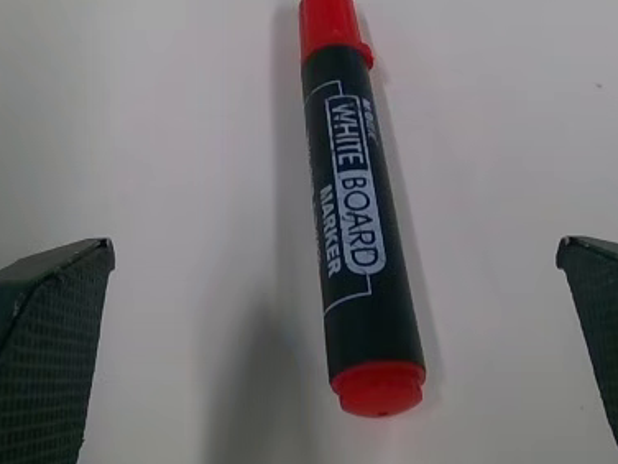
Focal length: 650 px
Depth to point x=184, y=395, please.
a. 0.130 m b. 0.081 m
a. 0.130 m
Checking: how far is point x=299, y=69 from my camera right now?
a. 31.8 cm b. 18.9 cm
b. 18.9 cm
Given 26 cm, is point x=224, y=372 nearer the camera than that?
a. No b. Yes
b. Yes
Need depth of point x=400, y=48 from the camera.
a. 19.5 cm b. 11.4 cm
a. 19.5 cm
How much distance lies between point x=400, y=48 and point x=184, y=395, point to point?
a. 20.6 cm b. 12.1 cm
b. 12.1 cm
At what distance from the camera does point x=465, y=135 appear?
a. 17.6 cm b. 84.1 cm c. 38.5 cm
a. 17.6 cm
